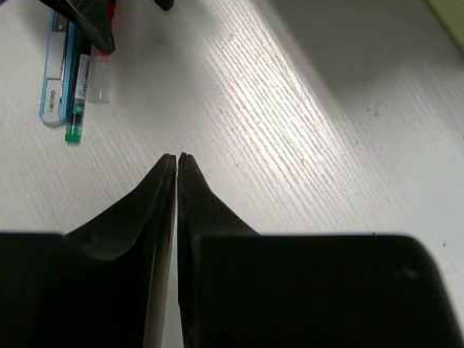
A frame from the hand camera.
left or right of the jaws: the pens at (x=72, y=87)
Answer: Left
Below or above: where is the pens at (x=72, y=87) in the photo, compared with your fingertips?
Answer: Above
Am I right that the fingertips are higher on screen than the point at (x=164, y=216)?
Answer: Yes
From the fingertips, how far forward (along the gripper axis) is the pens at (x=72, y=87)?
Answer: Roughly 10.7 cm
